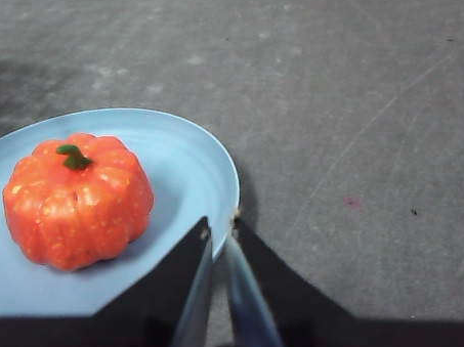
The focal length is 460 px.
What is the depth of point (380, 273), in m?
0.249
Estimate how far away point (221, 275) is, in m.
0.253
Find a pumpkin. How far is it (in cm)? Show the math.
Position in the image: (77, 200)
Endpoints: (8, 223), (146, 177)
Span in the image = √((146 − 8)² + (223 − 177)²) = 145 px
Physical span ≈ 7.6 cm
Depth = focal length × physical span ÷ span in the image = 460 × 7.6 ÷ 145 = 24.1 cm
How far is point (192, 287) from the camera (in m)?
0.088
